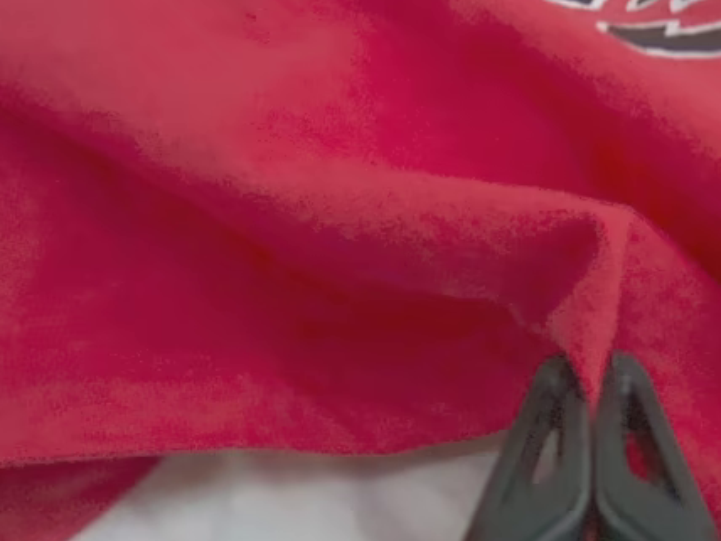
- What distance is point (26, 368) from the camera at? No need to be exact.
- About 5 inches from the camera.
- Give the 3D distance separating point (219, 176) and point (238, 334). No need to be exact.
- Around 1 inch, point to point.
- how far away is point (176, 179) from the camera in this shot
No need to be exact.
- 5 inches, roughly.
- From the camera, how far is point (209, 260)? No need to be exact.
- It's roughly 5 inches from the lens.
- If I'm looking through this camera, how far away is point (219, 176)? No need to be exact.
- The depth is 5 inches.
